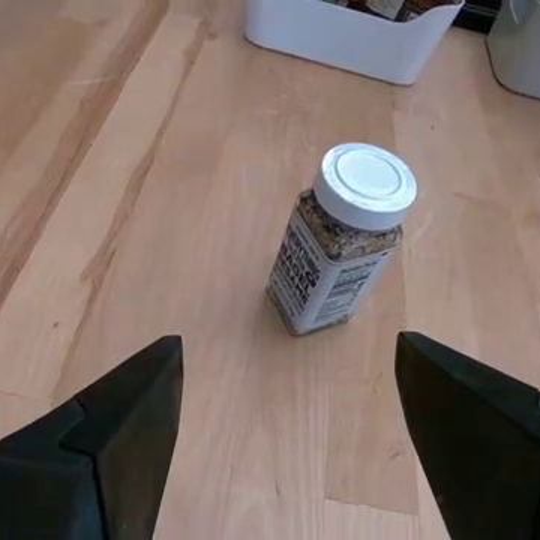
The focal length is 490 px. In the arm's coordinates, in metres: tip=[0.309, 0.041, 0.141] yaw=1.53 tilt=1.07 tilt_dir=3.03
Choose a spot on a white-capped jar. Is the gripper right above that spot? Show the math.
White-capped jar: at (344, 233)
Spot straight below the gripper: (221, 519)
Offset right in the picture ≈ 0.044 m
Offset up in the picture ≈ 0.099 m
Picture right, in the arm's axes = (cos(yaw), sin(yaw)) = (cos(1.53), sin(1.53)) = (0.041, 0.999)
Picture up, in the arm's axes = (-sin(yaw), cos(yaw)) = (-0.999, 0.041)
Move = offset right × picture right + offset up × picture up = 0.044 × (0.041, 0.999) + 0.099 × (-0.999, 0.041) = (-0.097, 0.048) m
Target = tip + move = (0.309, 0.041) + (-0.097, 0.048) = (0.212, 0.089) m
Distance to move = √((-0.097)² + 0.048²) = 0.108 m
Lined up (within 0.02 m)? 0.108 ≥ 0.02, so no
